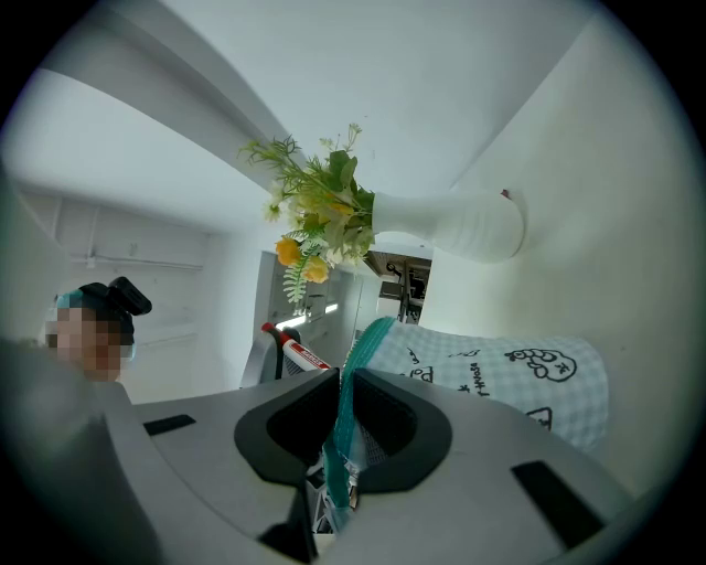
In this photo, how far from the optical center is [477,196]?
15.9cm

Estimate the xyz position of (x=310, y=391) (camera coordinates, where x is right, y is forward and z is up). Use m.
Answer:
(-0.019, 0.074, -0.053)

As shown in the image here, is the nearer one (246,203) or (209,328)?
(246,203)

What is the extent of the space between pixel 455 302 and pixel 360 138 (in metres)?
0.593

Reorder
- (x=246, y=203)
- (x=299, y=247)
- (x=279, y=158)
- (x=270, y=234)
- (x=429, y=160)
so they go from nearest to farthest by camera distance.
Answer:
(x=279, y=158) → (x=299, y=247) → (x=429, y=160) → (x=246, y=203) → (x=270, y=234)

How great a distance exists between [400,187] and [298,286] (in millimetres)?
787

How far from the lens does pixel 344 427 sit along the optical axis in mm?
93

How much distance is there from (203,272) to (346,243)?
96.14 inches

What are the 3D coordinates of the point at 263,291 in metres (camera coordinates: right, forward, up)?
(-0.898, 1.627, -0.057)

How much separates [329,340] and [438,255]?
5.216 m

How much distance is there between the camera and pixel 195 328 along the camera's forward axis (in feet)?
6.014

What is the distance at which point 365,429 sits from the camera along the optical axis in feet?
0.282

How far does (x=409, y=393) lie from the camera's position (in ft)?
0.231

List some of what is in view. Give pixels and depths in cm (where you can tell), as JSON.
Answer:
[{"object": "pen", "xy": [295, 351], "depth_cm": 12.9}, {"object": "pale blue checked pouch", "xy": [519, 380]}]

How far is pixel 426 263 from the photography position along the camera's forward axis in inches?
99.15

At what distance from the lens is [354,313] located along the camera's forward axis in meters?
5.169

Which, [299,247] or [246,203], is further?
[246,203]

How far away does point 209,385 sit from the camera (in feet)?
6.018
